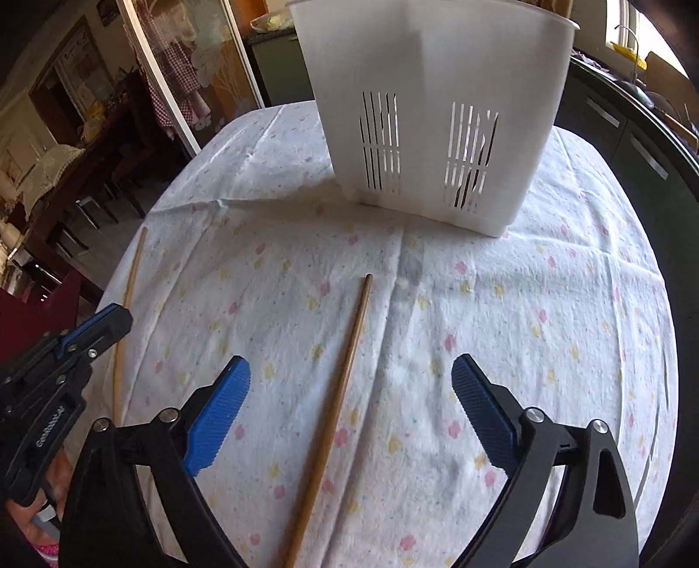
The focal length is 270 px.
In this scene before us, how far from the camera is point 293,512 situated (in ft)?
0.354

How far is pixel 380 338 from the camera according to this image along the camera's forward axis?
0.495 feet

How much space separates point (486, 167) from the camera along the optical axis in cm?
12.7

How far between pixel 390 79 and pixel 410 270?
115 millimetres

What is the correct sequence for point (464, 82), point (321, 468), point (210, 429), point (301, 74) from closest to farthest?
point (210, 429), point (464, 82), point (321, 468), point (301, 74)

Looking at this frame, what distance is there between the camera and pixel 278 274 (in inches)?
7.22

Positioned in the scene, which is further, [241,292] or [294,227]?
[294,227]

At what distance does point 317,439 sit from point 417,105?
7.29 inches

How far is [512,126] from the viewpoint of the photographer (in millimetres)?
97

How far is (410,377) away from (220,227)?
7.85 inches

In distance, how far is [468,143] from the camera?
0.119m

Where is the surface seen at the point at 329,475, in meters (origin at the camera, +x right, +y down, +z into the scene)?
(-0.010, 0.098, 0.118)

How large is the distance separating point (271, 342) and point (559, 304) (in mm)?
193

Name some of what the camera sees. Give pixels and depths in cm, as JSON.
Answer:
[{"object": "white slotted utensil holder", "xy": [437, 109], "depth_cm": 11.0}]

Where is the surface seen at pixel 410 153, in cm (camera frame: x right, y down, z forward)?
(3.8, -8.1, 14.4)

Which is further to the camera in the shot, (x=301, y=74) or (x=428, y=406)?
(x=301, y=74)

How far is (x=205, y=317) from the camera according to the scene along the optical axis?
0.577ft

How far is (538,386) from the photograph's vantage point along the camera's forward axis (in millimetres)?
120
